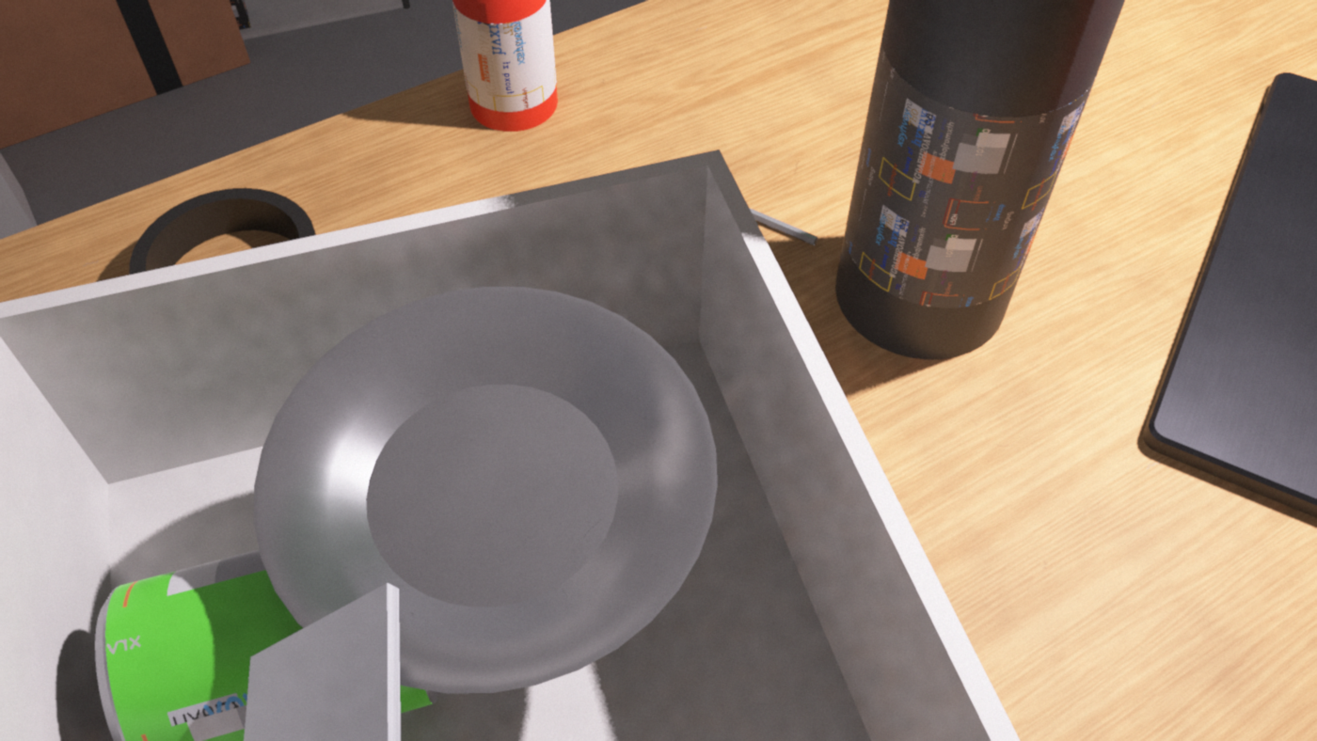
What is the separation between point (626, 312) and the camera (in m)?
0.538

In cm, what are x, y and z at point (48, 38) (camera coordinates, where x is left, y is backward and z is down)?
(104.5, -195.5, -56.9)

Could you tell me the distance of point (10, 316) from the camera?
1.405ft

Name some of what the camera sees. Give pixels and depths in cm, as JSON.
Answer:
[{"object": "plate", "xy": [489, 484], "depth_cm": 42.8}]

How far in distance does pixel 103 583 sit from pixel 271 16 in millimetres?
2020

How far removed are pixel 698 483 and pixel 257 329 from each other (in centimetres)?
19.9

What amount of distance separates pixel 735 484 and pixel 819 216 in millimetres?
182

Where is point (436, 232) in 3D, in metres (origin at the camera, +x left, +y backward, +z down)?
(0.090, -0.461, -0.056)

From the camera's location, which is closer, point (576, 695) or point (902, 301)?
point (576, 695)

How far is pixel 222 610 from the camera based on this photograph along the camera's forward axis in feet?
1.322

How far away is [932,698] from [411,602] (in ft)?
0.589

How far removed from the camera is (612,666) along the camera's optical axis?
46.8cm

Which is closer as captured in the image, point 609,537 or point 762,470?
point 609,537

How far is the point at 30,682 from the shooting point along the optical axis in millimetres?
385

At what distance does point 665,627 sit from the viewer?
18.85 inches

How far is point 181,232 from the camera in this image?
60.0 cm

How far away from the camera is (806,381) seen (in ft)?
1.376
